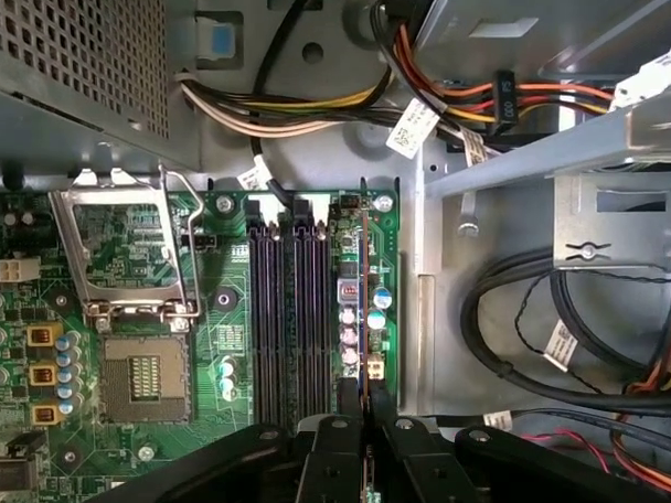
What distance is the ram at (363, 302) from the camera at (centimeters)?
19.5cm
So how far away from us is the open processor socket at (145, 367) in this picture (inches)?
7.9in
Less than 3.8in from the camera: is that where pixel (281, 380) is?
no
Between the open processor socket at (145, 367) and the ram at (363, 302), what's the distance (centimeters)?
10.6cm
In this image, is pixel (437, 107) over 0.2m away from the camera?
no
